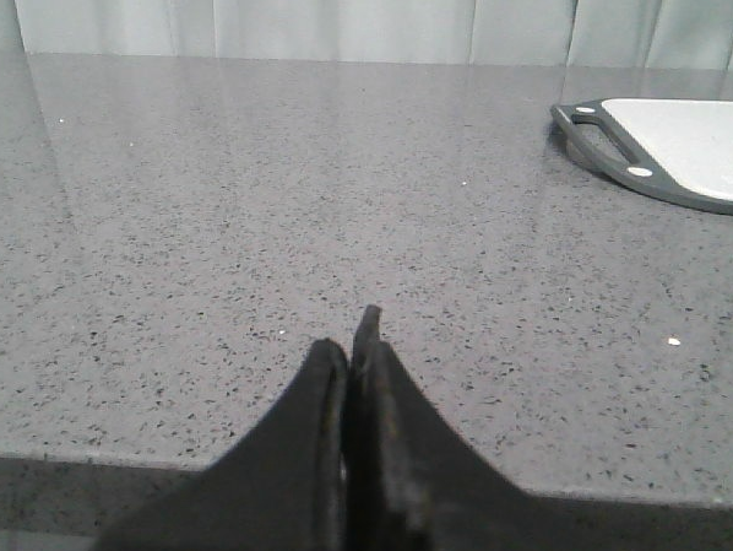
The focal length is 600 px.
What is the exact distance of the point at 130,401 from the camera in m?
0.21

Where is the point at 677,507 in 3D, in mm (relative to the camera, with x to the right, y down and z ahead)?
(92, 68, 184)

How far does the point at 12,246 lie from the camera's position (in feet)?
1.03

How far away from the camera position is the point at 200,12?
28.93 inches

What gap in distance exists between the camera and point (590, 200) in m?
0.37

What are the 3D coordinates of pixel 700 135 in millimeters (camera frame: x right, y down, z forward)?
(258, -108, 467)

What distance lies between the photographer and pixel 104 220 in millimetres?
341

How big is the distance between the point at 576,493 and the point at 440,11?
65.0 cm

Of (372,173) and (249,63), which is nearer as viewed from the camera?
(372,173)

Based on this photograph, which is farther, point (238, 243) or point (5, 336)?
point (238, 243)

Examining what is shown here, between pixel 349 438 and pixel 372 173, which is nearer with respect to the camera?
pixel 349 438

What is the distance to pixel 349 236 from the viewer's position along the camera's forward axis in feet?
1.08

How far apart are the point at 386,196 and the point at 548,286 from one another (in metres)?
0.13

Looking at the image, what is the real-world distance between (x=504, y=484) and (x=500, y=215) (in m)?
0.29

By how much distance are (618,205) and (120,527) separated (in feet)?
1.19

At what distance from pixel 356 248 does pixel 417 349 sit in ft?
0.29

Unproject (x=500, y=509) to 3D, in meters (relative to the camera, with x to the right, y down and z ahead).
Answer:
(0.015, 0.025, 0.067)

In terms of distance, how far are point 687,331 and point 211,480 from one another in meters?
0.24

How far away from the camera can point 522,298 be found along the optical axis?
0.28 metres

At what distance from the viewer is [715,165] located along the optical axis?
1.346 ft

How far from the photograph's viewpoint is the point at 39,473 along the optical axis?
19.5 centimetres

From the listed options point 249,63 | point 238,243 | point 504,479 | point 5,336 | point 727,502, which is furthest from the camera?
point 249,63

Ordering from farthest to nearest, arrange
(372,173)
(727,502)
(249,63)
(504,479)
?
(249,63) → (372,173) → (727,502) → (504,479)
